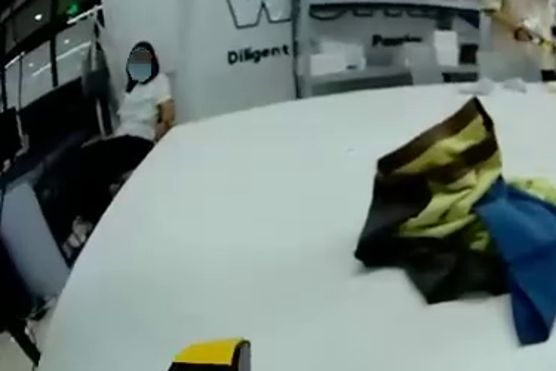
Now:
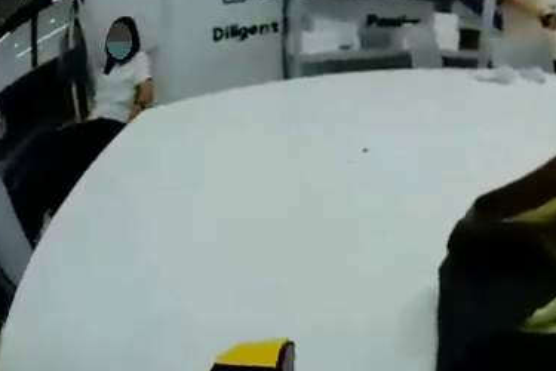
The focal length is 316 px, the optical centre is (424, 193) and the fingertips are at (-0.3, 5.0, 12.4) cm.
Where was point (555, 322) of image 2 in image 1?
[421, 229]
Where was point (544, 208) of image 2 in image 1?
[415, 162]
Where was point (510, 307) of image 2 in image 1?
[396, 218]
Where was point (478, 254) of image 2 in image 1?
[385, 194]
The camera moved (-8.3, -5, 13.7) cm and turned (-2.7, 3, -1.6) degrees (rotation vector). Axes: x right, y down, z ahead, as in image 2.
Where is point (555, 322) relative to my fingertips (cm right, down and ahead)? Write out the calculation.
Same point in image 1: (421, 229)
Lens distortion: too large to triangulate
Estimated depth ≈ 14.6 cm
Right of the camera ≈ 6.9 cm
Down from the camera ≈ 6.8 cm
From the fingertips = (right, down, depth) - fingertips = (6.9, 6.8, 14.6) - (-0.3, 5.0, 12.4) = (7.2, 1.8, 2.2) cm
Is that point where the fingertips would close? no
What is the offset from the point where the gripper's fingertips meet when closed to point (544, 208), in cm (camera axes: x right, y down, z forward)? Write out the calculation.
Same point in image 1: (415, 162)
Lens distortion: small
Corrected for the turn = (415, 162) rotated by (2.7, -3, 1.6) degrees = (399, 146)
Disparity in x = 399 - 544 = -145 px
Pixels from centre = 399 - 424 = -25 px
Depth = (focal length · move right - pixels from centre · move ahead) / disparity = (316 · (-8.3) - (-25) · 13.7) / (-145) = (-2622.8 - (-342.5)) / (-145) = -2280.3 / (-145) = 15.7 cm
Right of the camera ≈ 6.3 cm
Down from the camera ≈ 0.8 cm
From the fingertips = (right, down, depth) - fingertips = (6.3, 0.8, 15.7) - (-0.3, 5.0, 12.4) = (6.6, -4.2, 3.3) cm
Is that point where the fingertips would close? no
